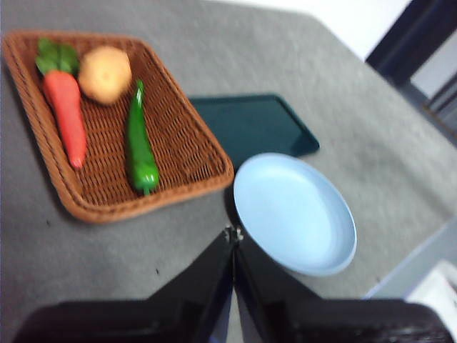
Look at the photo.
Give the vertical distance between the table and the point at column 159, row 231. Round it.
Its height is 0.00m.
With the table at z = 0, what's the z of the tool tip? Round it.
The tips are 0.23m up.
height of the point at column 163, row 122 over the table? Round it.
It's 0.02m up.
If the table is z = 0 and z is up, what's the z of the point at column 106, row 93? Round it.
Its height is 0.04m.
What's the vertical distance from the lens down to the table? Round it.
It's 0.34m up.
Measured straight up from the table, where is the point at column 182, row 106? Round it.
Its height is 0.06m.
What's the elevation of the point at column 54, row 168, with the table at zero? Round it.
It's 0.06m up.
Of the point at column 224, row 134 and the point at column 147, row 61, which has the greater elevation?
The point at column 147, row 61 is higher.
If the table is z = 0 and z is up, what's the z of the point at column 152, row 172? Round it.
It's 0.05m up.
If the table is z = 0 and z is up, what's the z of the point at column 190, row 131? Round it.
Its height is 0.05m.
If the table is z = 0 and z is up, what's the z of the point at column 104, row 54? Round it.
It's 0.07m up.
